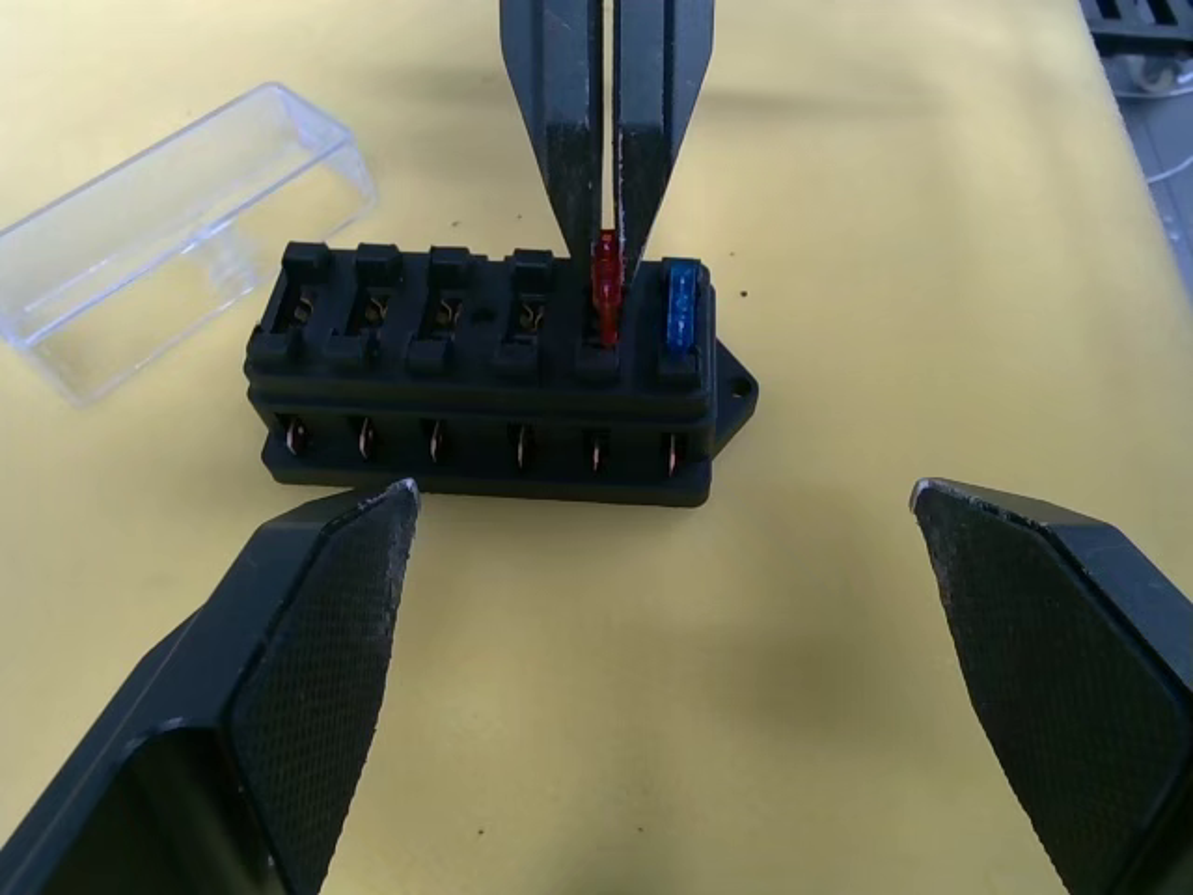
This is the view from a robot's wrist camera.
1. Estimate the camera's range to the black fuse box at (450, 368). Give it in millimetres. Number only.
134
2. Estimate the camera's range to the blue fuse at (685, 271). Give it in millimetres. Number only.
136
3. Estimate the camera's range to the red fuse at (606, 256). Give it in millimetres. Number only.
129
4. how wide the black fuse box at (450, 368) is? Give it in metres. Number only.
0.047
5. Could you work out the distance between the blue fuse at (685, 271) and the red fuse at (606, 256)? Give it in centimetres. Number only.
1.6
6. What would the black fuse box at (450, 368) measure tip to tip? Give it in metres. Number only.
0.100
